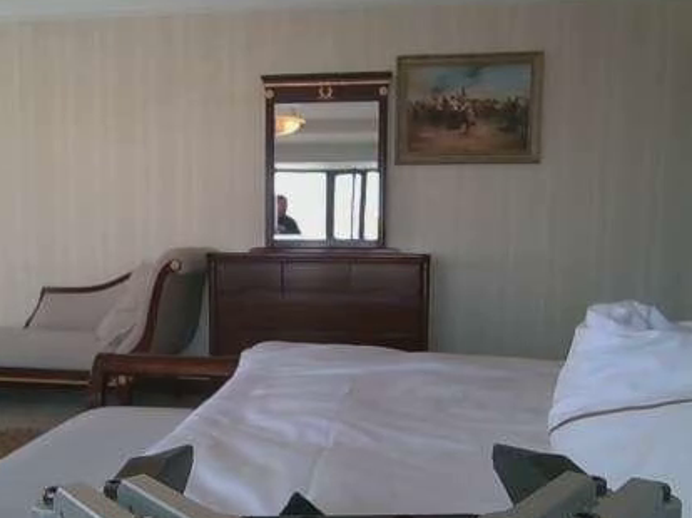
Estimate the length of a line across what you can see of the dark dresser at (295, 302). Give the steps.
Real span ≈ 113.3 cm
Endpoints: (209, 302), (428, 302)
Span in the image = 428 − 209 = 219 px
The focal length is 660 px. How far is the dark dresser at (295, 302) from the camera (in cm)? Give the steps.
Distance = focal length × real span ÷ span in the image = 660 × 113.3 ÷ 219 = 341.5 cm
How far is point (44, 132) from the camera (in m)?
3.969
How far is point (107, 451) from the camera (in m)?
1.509
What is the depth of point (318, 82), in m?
3.663
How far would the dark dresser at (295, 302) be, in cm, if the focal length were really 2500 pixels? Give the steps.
Distance = focal length × real span ÷ span in the image = 2500 × 113.3 ÷ 219 = 1293.4 cm
